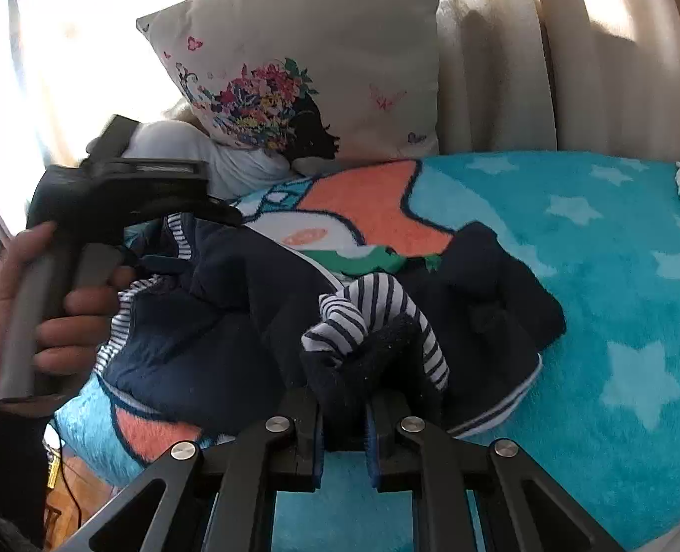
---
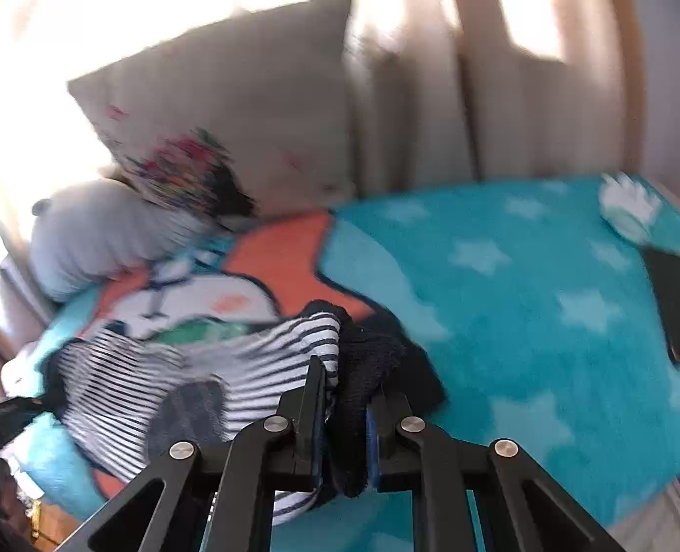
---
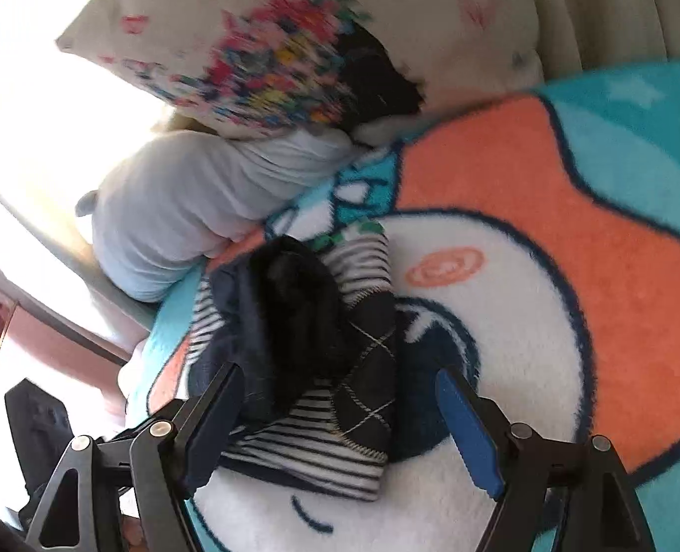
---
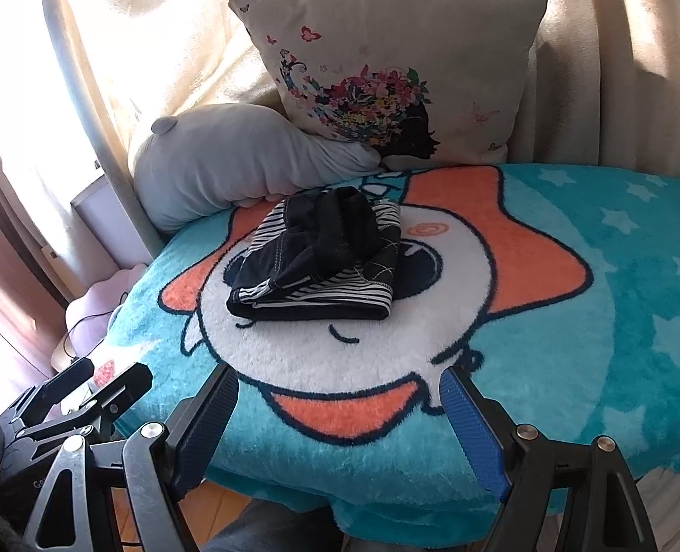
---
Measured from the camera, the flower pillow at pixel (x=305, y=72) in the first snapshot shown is 26.3 cm away.
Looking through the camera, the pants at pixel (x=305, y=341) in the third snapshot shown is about 13.8 cm away.
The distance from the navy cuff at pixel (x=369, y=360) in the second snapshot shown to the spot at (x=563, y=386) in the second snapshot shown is 14.7 cm.
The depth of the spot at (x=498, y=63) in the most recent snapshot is 25.4 cm.
